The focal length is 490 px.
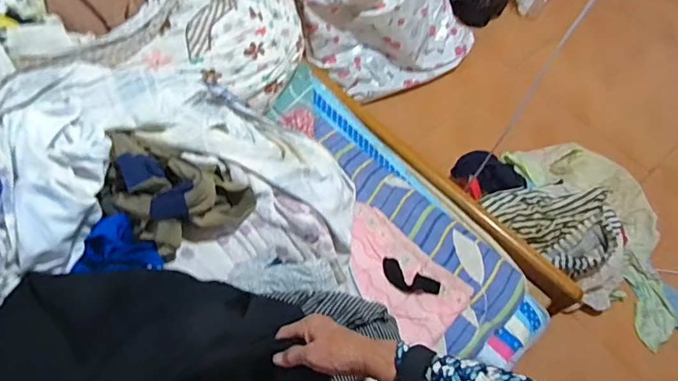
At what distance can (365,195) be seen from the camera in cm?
104.5

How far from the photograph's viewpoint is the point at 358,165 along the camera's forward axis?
3.557 feet

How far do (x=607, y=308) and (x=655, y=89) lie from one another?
901 mm

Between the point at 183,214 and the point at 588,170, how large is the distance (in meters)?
1.416

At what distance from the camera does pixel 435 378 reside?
0.477 meters

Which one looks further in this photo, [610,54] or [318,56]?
[610,54]

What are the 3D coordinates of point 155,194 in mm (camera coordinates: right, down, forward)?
(-250, 5, 669)

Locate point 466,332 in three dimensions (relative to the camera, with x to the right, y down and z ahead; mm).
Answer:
(235, 261, 902)

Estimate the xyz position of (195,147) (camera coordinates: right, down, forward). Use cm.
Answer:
(-22.5, -6.8, 76.5)

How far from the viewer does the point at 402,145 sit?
1121 millimetres

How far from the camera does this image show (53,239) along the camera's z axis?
25.45 inches

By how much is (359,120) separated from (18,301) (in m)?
0.754

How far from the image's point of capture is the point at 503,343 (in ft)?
2.958

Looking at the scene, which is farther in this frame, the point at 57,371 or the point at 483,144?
the point at 483,144

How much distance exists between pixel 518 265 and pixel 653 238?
0.861 metres

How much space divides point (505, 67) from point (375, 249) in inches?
54.39

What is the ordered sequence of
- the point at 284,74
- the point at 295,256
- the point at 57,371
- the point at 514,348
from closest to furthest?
1. the point at 57,371
2. the point at 295,256
3. the point at 514,348
4. the point at 284,74

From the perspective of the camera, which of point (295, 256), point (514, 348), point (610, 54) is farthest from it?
point (610, 54)

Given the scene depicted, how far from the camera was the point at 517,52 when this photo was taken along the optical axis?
6.749ft

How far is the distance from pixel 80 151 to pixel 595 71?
185.6 cm

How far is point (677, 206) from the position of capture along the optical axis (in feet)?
5.605

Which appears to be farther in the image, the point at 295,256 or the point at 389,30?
the point at 389,30

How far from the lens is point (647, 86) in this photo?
1808mm
